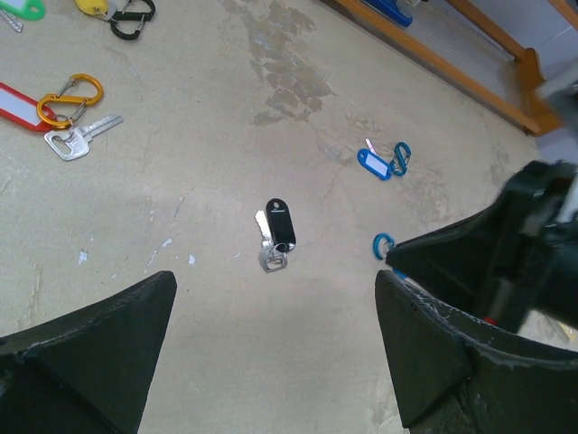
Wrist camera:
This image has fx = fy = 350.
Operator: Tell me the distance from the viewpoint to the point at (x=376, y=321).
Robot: Its depth is about 0.34 metres.
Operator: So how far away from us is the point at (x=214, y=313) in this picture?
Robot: The camera is 0.26 metres from the point at (x=214, y=313).
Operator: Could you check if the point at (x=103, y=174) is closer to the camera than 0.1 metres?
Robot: nope
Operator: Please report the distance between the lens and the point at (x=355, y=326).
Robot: Somewhere near 0.33 metres.
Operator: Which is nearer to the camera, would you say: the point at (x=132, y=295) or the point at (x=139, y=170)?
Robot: The point at (x=132, y=295) is the nearer one.
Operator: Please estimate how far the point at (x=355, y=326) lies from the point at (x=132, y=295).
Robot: About 0.25 metres, straight-line.
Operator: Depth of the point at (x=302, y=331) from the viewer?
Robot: It's 0.30 metres away.
